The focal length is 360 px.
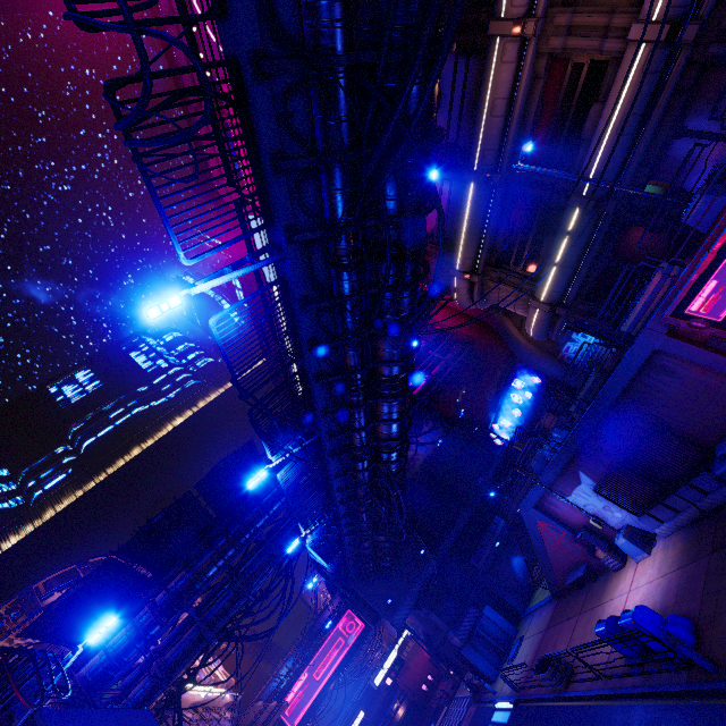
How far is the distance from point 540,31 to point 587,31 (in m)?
1.48

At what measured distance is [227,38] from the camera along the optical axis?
6.01 m

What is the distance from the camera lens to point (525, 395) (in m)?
32.2

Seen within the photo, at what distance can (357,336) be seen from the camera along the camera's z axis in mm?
10953

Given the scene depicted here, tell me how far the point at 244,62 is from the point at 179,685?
1025 inches

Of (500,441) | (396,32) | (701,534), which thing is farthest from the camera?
(500,441)

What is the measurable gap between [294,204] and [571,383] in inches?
1055

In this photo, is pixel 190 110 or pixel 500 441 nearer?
pixel 190 110

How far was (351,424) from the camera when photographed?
578 inches

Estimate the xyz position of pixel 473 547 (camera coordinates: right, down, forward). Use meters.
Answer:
(9.94, 16.57, 32.62)

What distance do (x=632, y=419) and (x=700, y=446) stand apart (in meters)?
1.93

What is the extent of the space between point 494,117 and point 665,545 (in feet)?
59.5

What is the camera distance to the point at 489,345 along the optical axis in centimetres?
3278

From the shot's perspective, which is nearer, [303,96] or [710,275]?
[303,96]

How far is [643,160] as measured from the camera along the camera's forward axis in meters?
13.4

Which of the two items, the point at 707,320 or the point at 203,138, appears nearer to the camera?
the point at 203,138

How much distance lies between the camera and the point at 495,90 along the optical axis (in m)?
14.1

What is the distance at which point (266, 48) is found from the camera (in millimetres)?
6207

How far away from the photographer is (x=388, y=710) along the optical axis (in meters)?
56.6

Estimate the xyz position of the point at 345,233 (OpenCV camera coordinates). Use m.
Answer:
(-0.39, -2.84, 7.95)

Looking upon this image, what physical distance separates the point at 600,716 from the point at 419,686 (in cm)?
6092

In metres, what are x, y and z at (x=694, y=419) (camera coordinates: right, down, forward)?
(10.55, 1.79, 11.55)

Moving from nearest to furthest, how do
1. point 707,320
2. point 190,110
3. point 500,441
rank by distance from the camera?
point 707,320
point 190,110
point 500,441
